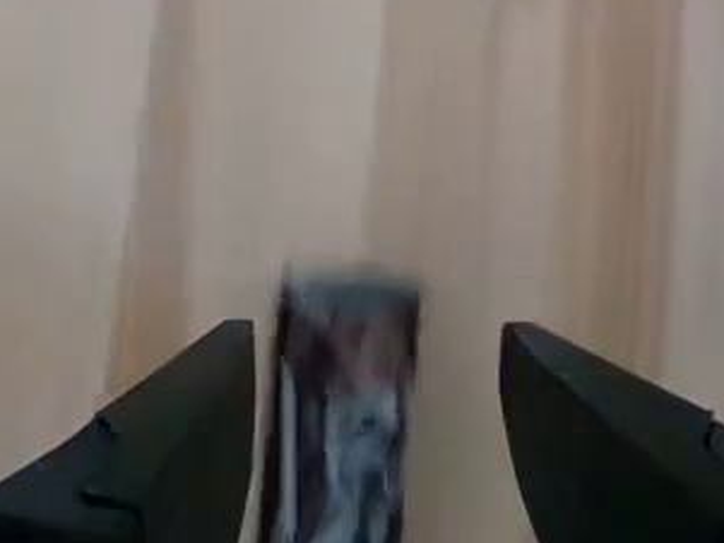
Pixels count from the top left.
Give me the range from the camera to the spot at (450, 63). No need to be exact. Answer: Somewhere near 6 in.
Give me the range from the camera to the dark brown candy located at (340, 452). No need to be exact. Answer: Somewhere near 6 in.
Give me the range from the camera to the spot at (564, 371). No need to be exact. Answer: Somewhere near 4 in.
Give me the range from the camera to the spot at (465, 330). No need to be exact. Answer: Somewhere near 6 in.
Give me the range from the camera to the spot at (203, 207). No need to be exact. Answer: Somewhere near 6 in.
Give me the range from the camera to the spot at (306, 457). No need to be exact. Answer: Somewhere near 6 in.
